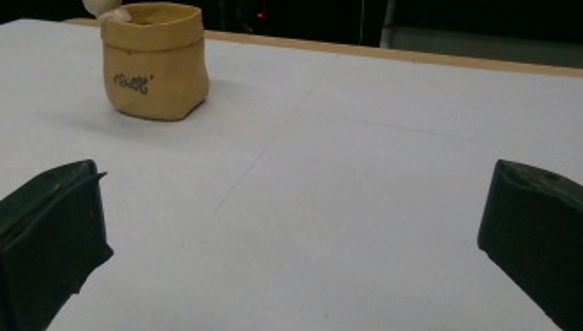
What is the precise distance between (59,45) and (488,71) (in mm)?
496

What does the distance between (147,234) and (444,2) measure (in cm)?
165.9

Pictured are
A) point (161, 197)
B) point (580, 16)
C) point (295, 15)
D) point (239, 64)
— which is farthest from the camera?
point (295, 15)

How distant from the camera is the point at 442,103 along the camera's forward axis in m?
0.334

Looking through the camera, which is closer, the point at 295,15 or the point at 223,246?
the point at 223,246

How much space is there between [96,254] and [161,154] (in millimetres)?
189

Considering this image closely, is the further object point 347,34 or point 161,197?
point 347,34

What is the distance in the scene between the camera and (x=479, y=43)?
1588 mm

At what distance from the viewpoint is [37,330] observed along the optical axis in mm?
62

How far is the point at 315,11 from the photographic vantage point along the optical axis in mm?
1677

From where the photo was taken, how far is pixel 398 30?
5.407 ft

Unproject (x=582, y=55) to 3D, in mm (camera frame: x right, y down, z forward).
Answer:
(1050, -399, 1479)

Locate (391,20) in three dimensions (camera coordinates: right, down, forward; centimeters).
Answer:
(40.3, -59.1, 159.7)

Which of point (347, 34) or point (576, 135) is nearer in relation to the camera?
point (576, 135)

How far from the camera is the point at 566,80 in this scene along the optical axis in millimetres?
379

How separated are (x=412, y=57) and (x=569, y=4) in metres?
1.325

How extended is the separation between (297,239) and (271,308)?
0.141 ft

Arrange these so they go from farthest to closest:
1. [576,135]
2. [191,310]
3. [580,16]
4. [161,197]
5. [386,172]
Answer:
[580,16], [576,135], [386,172], [161,197], [191,310]

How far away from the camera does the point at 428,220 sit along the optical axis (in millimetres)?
215

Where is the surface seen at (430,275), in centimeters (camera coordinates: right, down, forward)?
(6.4, 5.1, 18.4)

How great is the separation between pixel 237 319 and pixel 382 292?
6.5 centimetres

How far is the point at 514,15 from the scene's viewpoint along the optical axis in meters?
1.502

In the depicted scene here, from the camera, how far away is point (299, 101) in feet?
1.100
